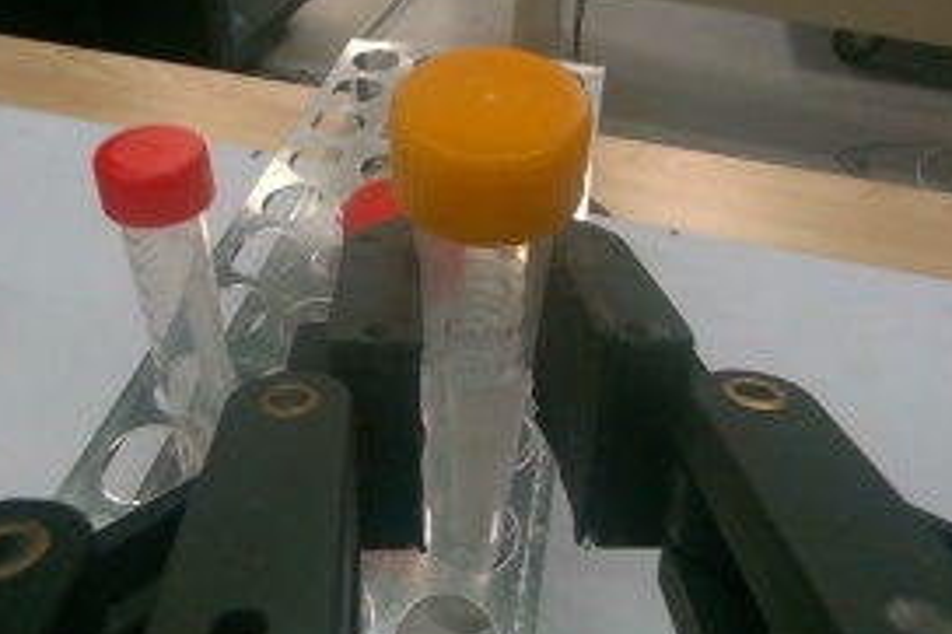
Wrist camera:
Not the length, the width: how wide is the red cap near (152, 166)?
0.020 meters
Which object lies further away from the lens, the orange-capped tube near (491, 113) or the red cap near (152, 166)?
the red cap
